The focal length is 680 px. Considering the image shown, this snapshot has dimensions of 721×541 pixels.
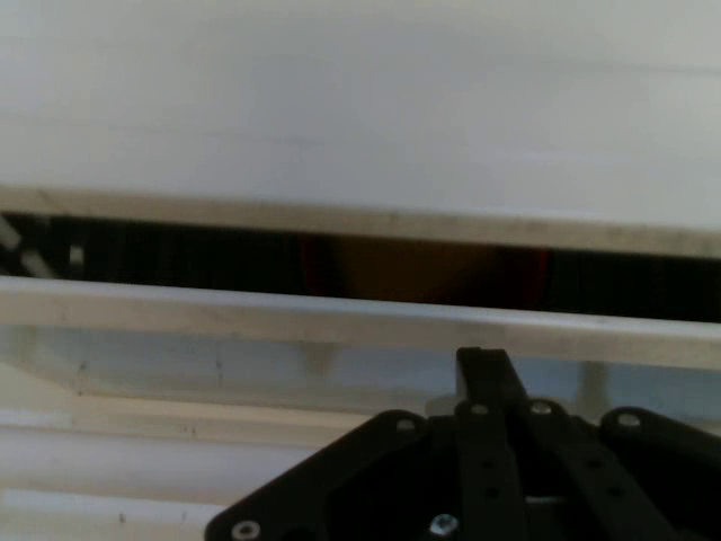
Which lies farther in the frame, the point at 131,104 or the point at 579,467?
the point at 131,104

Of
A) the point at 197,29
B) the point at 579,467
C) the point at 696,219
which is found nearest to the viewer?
the point at 579,467

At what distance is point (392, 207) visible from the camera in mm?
182

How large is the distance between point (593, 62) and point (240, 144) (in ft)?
0.346

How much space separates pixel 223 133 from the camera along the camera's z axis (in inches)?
7.48

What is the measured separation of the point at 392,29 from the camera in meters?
0.206

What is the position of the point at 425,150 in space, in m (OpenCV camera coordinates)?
(0.018, -0.033, 0.189)

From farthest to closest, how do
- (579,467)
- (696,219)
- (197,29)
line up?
1. (197,29)
2. (696,219)
3. (579,467)

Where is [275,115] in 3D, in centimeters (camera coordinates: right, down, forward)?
(-2.4, -4.4, 19.3)

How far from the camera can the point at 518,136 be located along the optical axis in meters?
0.191

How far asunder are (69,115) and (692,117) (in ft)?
0.572

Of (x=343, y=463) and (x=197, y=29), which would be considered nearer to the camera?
(x=343, y=463)

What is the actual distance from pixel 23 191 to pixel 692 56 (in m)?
0.194

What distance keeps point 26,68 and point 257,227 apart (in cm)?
8.1

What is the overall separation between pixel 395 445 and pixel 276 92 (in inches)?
4.46

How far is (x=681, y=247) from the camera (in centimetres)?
18.8

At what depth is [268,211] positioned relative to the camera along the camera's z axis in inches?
7.32

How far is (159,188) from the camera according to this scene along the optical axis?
183mm

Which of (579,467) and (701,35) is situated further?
(701,35)

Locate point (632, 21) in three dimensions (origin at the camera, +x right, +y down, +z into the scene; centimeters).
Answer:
(8.2, -7.5, 20.8)

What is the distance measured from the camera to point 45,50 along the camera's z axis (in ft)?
0.659

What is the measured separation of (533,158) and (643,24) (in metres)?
0.061

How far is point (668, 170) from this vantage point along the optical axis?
0.612ft
